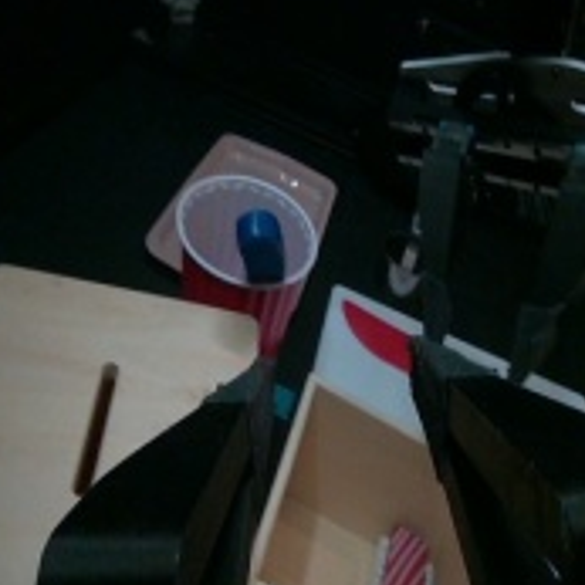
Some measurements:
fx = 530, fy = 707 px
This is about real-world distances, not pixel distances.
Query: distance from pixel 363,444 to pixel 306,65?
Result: ~21.1 inches
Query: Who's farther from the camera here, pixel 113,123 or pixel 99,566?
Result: pixel 113,123
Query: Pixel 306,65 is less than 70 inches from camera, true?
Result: yes
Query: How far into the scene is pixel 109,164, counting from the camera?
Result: ~20.1 inches
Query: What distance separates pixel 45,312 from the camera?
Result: ~10.4 inches
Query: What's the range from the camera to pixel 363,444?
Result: ~11.8 inches
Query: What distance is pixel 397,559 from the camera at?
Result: ~11.8 inches
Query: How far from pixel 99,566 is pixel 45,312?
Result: ~8.5 inches
